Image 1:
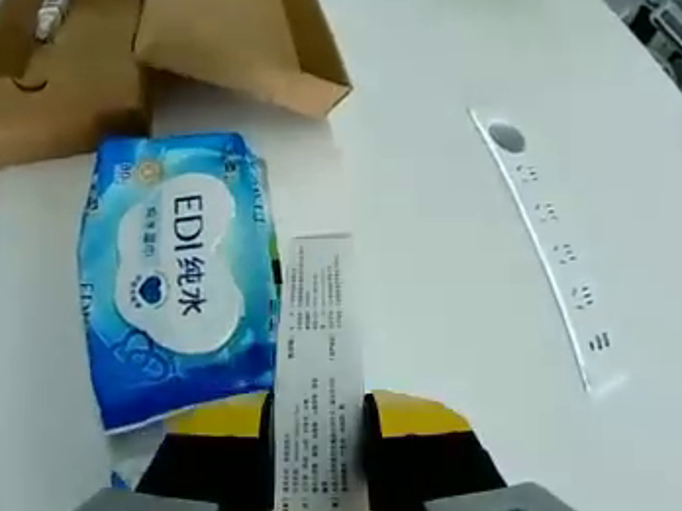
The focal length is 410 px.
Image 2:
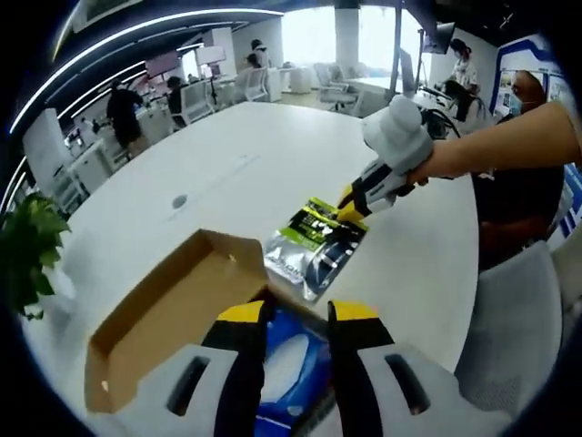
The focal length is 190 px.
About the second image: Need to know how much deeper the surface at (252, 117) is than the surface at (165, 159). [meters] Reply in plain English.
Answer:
The surface at (252, 117) is farther by 0.185 meters.
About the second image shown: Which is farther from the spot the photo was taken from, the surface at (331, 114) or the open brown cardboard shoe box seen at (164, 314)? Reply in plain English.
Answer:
Looks like the surface at (331, 114).
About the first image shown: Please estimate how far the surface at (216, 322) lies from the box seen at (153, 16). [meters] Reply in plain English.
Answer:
Around 0.222 meters, point to point.
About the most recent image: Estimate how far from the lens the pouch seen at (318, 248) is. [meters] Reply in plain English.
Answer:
Looks like 0.286 meters.
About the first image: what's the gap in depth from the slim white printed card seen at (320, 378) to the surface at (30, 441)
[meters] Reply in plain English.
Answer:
By about 0.061 meters.
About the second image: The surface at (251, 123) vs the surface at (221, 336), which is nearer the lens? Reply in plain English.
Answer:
The surface at (221, 336) is nearer.
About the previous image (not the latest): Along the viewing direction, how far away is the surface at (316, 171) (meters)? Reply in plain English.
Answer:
The surface at (316, 171) sits about 0.312 meters away.
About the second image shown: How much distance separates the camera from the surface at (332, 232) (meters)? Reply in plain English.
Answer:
About 0.304 meters from the camera.
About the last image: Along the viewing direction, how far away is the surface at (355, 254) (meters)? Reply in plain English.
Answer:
That's 0.277 meters.
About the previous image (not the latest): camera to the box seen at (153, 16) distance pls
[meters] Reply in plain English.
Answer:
Somewhere near 0.241 meters.
